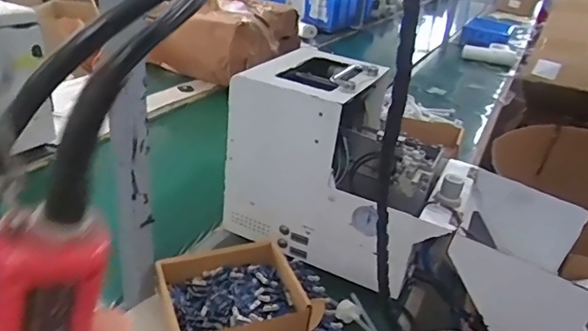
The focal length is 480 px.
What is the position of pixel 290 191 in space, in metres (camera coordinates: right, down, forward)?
(-0.005, 0.037, 0.705)

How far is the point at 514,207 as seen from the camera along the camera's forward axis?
785 millimetres

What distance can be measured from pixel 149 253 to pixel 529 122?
5.932 feet

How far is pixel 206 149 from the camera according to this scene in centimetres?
134.3

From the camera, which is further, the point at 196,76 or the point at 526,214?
the point at 196,76

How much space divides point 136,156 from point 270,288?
252mm

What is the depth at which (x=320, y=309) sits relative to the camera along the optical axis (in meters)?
0.65

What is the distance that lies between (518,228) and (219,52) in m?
0.94

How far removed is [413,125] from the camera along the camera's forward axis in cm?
119.8

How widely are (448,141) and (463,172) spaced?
1.660 ft

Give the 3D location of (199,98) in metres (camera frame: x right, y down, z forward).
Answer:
(-0.264, -0.188, 1.353)

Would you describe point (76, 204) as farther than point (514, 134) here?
No

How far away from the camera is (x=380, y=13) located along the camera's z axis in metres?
2.77

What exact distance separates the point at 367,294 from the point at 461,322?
0.14m

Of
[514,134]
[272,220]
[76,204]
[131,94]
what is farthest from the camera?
[514,134]

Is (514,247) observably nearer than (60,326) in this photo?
No

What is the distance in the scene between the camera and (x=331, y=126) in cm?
63.3

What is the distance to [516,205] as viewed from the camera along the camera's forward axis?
783mm

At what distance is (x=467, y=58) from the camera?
7.473ft

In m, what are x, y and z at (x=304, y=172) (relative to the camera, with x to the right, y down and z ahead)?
(0.014, 0.010, 0.678)

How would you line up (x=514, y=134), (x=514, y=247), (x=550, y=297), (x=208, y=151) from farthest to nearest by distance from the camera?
(x=514, y=134) → (x=208, y=151) → (x=514, y=247) → (x=550, y=297)

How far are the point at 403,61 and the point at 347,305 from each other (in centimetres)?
38.0

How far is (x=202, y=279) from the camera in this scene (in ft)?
2.15
